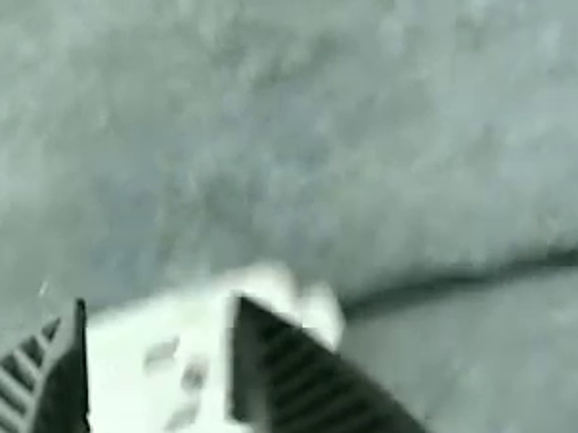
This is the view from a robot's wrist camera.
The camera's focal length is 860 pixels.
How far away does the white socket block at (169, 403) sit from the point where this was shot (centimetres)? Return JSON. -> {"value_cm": 16.4}
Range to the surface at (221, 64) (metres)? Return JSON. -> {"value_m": 0.185}
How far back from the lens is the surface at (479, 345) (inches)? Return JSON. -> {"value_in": 7.6}
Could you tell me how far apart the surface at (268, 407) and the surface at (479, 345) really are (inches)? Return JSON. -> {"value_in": 3.8}
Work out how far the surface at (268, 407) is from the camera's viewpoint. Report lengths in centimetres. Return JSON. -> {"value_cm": 10.6}
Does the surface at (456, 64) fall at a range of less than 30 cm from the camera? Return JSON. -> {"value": true}
